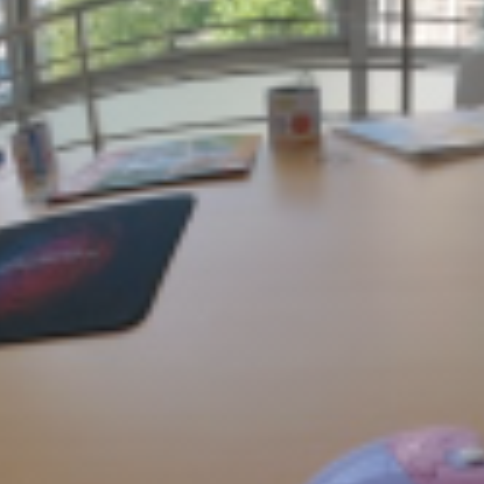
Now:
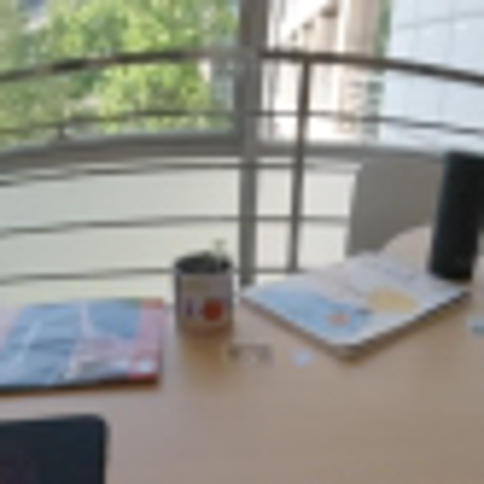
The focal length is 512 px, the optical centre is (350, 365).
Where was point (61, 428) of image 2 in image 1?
[153, 204]
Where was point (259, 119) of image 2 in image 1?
[365, 25]
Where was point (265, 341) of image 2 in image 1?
[349, 153]
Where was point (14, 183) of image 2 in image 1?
[128, 91]
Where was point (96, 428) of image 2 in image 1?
[185, 200]
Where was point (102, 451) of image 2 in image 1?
[186, 212]
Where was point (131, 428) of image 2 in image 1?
[217, 204]
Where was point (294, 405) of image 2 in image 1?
[365, 185]
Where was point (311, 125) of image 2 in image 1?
[416, 30]
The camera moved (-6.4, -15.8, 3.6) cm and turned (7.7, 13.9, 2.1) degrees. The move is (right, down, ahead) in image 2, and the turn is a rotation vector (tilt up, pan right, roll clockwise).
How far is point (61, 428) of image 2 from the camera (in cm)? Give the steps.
Same point in image 1: (153, 204)
Lens distortion: too large to triangulate
Estimated depth ≈ 42.1 cm
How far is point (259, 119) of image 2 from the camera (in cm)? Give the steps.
Same point in image 1: (365, 25)
Lens distortion: too large to triangulate
Estimated depth ≈ 169.0 cm
